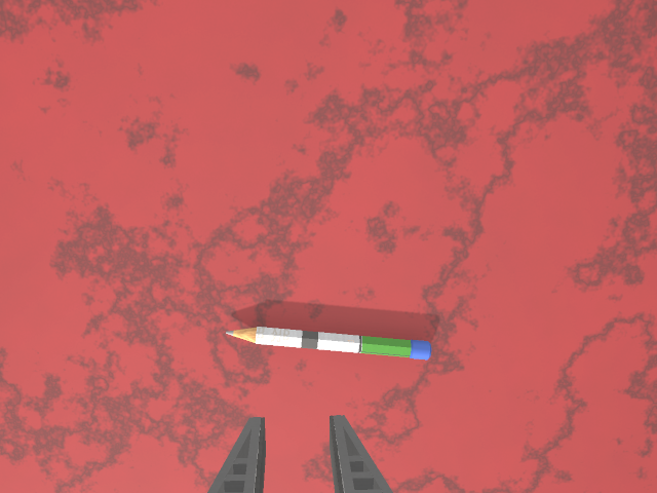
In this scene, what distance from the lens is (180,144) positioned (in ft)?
0.84

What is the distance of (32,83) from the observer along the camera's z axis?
0.24m

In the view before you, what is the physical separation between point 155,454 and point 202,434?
0.03m

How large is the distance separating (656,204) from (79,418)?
12.15 inches

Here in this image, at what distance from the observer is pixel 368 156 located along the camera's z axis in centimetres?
26.2

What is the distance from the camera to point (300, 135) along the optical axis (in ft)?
0.85

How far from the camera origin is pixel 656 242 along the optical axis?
0.28 m

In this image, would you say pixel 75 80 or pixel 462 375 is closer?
pixel 75 80

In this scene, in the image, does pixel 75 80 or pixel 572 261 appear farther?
pixel 572 261

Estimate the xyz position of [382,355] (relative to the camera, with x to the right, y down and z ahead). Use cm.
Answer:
(2.7, 5.6, 28.6)

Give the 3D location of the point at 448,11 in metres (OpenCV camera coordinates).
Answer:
(0.052, -0.104, 0.249)

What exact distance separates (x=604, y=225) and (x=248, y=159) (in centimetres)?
17.3

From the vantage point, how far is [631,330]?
11.41 inches

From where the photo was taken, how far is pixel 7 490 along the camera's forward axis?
29.3cm

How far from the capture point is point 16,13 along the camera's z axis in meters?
0.24

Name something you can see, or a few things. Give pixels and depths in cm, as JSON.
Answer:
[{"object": "pencil", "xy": [336, 342], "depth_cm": 27.4}]

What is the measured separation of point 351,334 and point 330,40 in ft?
0.46

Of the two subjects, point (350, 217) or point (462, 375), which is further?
point (462, 375)
